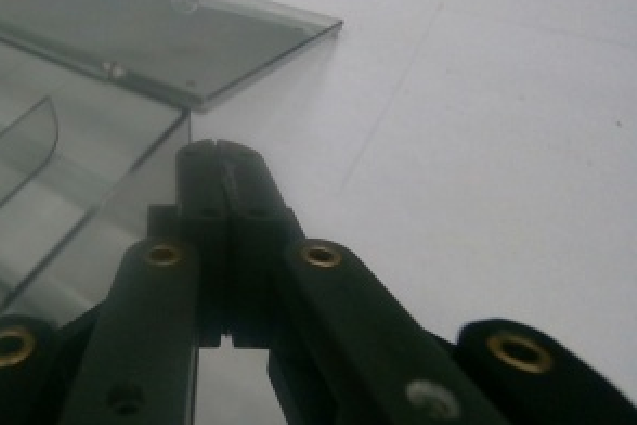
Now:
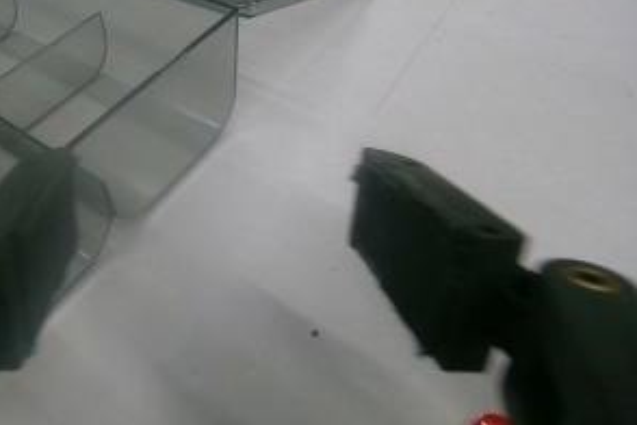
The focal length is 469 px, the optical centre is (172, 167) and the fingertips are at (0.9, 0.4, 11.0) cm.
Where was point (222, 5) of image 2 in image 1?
[173, 105]
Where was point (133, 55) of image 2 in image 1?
[88, 134]
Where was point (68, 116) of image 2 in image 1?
[20, 206]
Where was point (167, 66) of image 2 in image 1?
[115, 187]
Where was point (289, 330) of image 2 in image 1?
out of view
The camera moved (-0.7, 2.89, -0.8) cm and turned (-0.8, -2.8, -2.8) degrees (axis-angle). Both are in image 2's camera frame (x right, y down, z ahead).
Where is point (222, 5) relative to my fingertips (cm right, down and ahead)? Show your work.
Match in image 1: (173, 105)
Lens distortion: small
With the camera's turn undone = (173, 105) rotated by (0.8, 2.8, 2.8) degrees = (199, 99)
Disparity in y = 99 - 5 = 94 px
Pixels from centre = 99 - 167 = -68 px
Depth = (focal length * move down - pixels from centre * move ahead) / disparity = (469 * 2.89 - (-68) * (-0.8)) / 94 = (1355.41 - 54.4) / 94 = 1301.01 / 94 = 13.8 cm
Right of the camera = (x - centre x) * depth / focal length = (222 - 172) * 13.8 / 469 = 1.5 cm
Down from the camera = (y - centre y) * depth / focal length = (5 - 167) * 13.8 / 469 = -4.8 cm
Offset = (right, down, depth) - fingertips = (1.5, -4.8, 13.8) - (0.9, 0.4, 11.0) = (0.6, -5.2, 2.8) cm
Would closing now pinch that exact spot? no
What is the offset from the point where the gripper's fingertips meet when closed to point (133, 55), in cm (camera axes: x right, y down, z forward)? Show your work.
Match in image 1: (88, 134)
Lens distortion: small
With the camera's turn undone = (88, 134) rotated by (0.8, 2.8, 2.8) degrees = (113, 124)
Disparity in y = 124 - 55 = 69 px
Pixels from centre = 124 - 167 = -43 px
Depth = (focal length * move down - pixels from centre * move ahead) / disparity = (469 * 2.89 - (-43) * (-0.8)) / 69 = (1355.41 - 34.4) / 69 = 1321.01 / 69 = 19.1 cm
Right of the camera = (x - centre x) * depth / focal length = (133 - 172) * 19.1 / 469 = -1.6 cm
Down from the camera = (y - centre y) * depth / focal length = (55 - 167) * 19.1 / 469 = -4.6 cm
Offset = (right, down, depth) - fingertips = (-1.6, -4.6, 19.1) - (0.9, 0.4, 11.0) = (-2.5, -5.0, 8.1) cm
Would closing now pinch that exact spot? no
